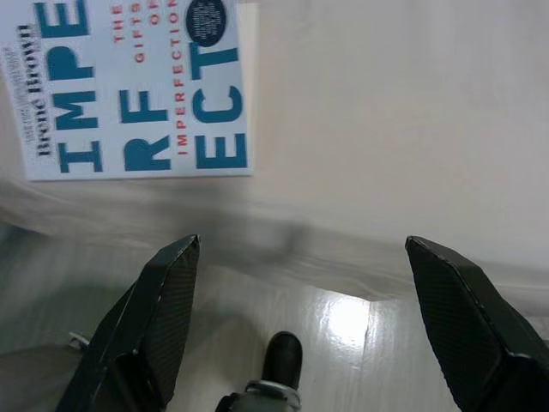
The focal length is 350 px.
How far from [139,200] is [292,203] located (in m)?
0.127

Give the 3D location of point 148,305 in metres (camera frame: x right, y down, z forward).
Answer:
(-0.027, 0.022, 0.074)

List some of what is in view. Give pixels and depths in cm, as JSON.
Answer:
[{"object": "book", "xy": [129, 85], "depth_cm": 26.4}]

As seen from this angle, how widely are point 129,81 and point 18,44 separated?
0.098 meters

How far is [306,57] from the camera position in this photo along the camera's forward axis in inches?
10.95

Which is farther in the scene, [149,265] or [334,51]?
[334,51]

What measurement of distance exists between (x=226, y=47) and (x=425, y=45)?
159 mm

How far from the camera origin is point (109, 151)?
278 mm

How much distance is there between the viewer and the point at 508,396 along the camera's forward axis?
0.067 m

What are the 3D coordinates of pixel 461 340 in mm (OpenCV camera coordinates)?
(43, 32, 78)

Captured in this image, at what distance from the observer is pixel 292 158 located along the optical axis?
0.264 metres

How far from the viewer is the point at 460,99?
26.4 cm

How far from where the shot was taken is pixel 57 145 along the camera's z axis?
286 millimetres

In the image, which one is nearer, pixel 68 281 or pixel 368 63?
pixel 368 63

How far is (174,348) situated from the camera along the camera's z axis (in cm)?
8.3

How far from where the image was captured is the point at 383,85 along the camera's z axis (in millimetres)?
269

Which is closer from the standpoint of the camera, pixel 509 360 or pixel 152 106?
pixel 509 360

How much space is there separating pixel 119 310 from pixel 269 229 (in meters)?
0.202
